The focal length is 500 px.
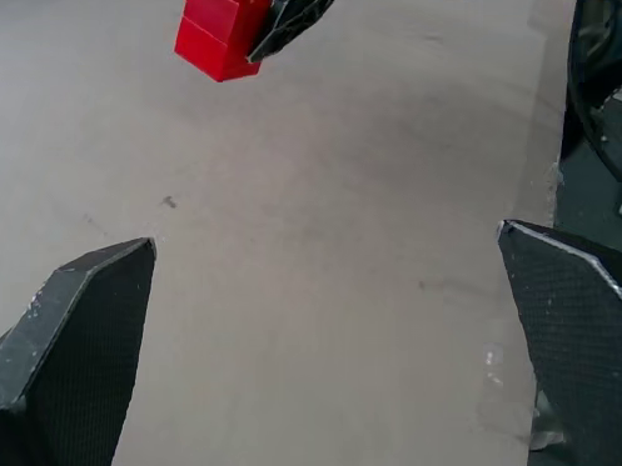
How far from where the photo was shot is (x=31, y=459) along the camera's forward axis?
0.193 feet

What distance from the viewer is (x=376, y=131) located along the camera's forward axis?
30.6 centimetres

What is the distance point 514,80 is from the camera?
387 millimetres

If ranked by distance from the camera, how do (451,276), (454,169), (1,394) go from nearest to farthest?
(1,394)
(451,276)
(454,169)

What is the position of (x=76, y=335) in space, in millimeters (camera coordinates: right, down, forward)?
(-32, 14, 66)

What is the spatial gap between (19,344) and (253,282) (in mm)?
153

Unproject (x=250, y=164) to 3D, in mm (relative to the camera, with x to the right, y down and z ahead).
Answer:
(-33, -37, 266)

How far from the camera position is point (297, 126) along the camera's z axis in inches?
11.59

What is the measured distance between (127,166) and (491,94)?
10.34 inches

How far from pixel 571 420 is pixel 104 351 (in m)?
0.07

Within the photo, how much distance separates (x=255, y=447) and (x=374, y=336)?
6.8cm

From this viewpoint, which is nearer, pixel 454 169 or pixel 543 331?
pixel 543 331

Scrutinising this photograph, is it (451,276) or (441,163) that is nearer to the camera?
(451,276)

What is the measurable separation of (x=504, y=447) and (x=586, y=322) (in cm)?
12.9

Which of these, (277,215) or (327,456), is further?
(277,215)

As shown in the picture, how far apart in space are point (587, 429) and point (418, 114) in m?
0.28

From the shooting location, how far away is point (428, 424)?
183 millimetres

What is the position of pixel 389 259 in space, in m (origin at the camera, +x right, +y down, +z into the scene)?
(0.037, 0.012, 0.237)

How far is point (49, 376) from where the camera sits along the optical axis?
6.0 cm

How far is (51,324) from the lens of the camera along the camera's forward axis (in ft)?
0.21

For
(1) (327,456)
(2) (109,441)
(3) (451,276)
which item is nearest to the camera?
(2) (109,441)

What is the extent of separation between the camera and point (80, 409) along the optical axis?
0.221 ft

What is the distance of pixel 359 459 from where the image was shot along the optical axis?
168mm
